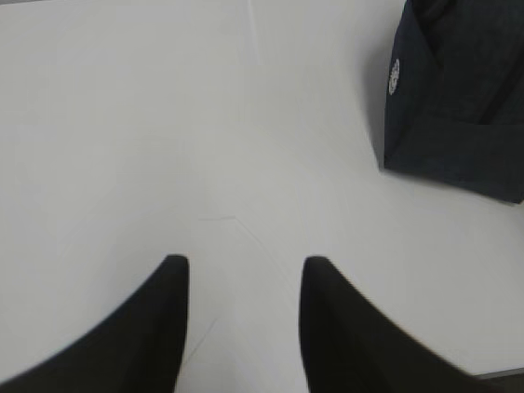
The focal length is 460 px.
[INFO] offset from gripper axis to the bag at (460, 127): right by 18.5 cm, down by 4.5 cm
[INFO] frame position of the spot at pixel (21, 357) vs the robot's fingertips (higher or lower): lower
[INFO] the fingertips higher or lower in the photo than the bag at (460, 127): lower
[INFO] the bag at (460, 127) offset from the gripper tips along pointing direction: 27.0 cm
